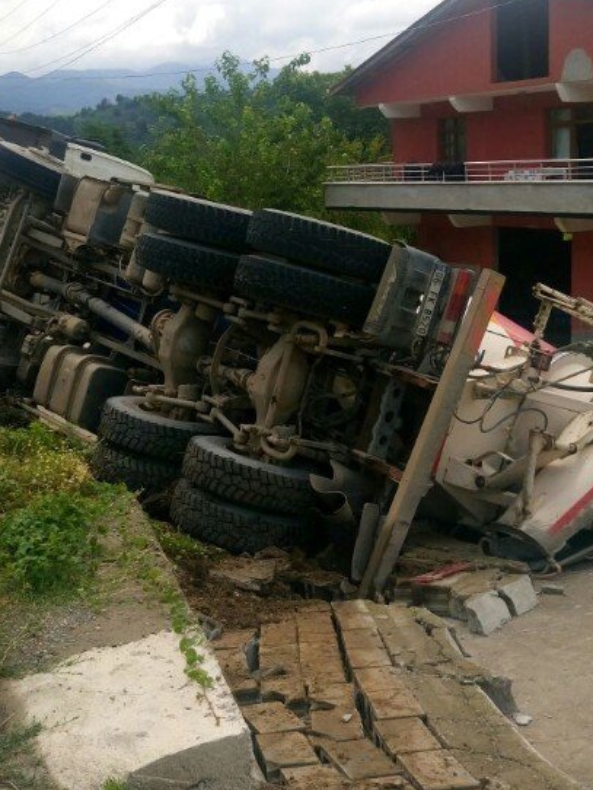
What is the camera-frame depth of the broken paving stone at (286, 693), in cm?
482.4
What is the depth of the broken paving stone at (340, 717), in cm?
458.6
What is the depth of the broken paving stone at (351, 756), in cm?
427.3
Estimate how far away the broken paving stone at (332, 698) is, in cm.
480.1
